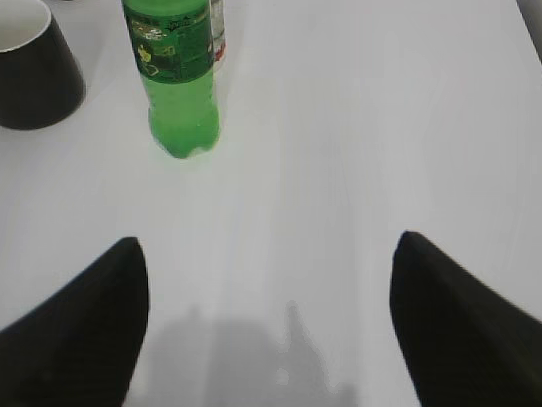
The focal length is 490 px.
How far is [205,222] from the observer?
0.390 m

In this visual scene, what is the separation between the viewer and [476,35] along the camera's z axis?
529 millimetres

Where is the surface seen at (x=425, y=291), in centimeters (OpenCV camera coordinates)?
(3.1, 1.8, 10.0)

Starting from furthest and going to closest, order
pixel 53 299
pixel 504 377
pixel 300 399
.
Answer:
pixel 300 399, pixel 53 299, pixel 504 377

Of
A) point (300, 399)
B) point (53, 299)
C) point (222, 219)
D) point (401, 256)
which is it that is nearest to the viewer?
point (53, 299)

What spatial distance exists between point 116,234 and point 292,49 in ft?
0.868

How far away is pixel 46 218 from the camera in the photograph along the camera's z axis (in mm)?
388

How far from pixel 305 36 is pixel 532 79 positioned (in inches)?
9.33

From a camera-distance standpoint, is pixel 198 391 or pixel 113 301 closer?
pixel 113 301

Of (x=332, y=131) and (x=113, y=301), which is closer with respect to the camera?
(x=113, y=301)

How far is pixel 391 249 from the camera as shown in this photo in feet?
1.252

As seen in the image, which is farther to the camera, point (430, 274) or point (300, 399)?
point (300, 399)

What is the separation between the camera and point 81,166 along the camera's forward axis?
0.416 metres

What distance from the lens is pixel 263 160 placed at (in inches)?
16.73

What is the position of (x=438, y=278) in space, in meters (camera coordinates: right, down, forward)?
(0.032, 0.014, 0.096)

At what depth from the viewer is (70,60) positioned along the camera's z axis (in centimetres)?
43.1

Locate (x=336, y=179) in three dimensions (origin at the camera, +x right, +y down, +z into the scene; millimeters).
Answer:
(56, -21, 417)

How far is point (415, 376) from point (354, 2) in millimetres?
526

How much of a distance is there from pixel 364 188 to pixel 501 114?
6.60 inches

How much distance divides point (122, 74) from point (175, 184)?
0.482 ft

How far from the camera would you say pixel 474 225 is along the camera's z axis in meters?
0.396

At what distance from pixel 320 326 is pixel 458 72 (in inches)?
12.13

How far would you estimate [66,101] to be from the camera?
1.424 ft
